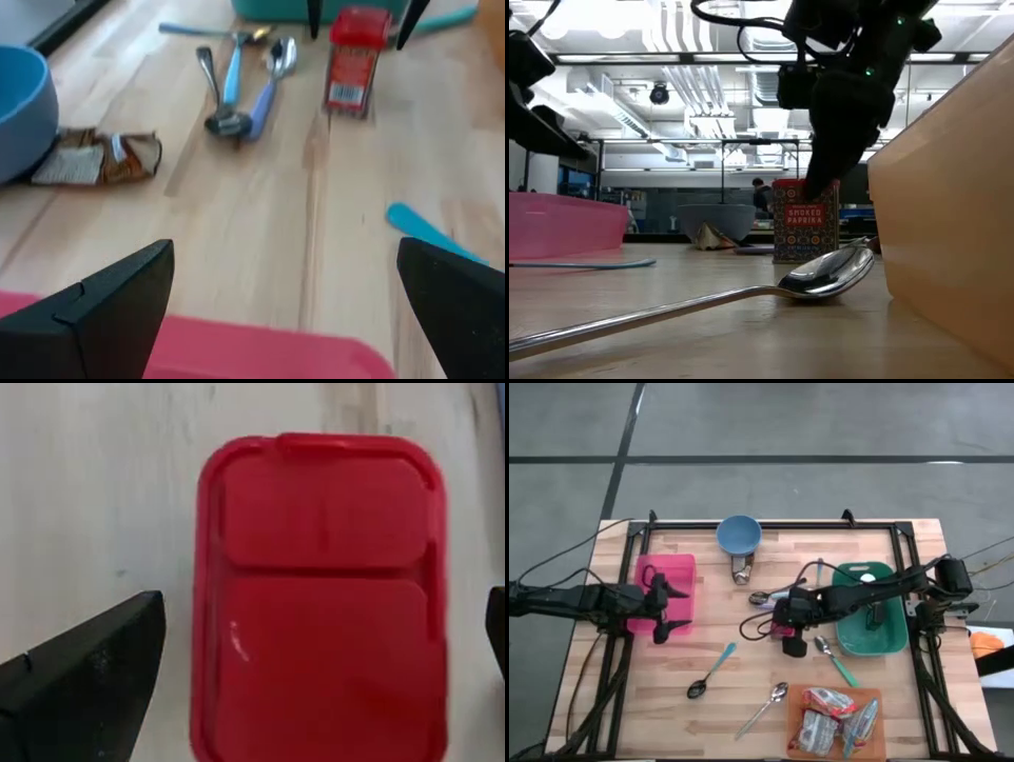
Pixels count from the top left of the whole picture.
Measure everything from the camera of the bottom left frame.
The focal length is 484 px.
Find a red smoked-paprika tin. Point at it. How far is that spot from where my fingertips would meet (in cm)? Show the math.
Where the fingertips would meet: at (340, 614), depth ≈ 10.9 cm
Red smoked-paprika tin: at (321, 611), depth ≈ 8.6 cm
Ahead = object depth − fingertip depth = 8.6 − 10.9 = -2.3 cm
Right of the fingertips ≈ -0.5 cm
Down from the fingertips ≈ -0.4 cm
Straight-line distance = √(ahead² + right² + down²) = √((-2.3)² + (-0.5)² + (-0.4)²) = 2.4 cm
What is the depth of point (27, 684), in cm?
6.5
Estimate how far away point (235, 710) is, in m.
0.085
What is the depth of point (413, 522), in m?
0.088
